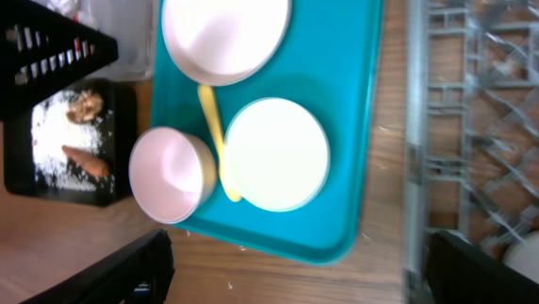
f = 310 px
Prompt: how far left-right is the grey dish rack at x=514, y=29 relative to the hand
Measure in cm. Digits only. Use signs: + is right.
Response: +19.3

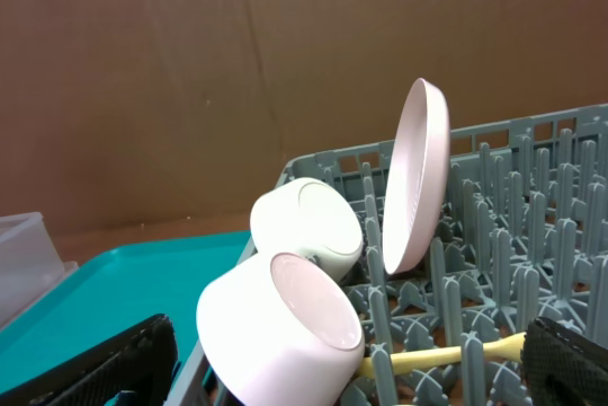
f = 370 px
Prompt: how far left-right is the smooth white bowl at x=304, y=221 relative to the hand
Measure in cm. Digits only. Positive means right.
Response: -4.0

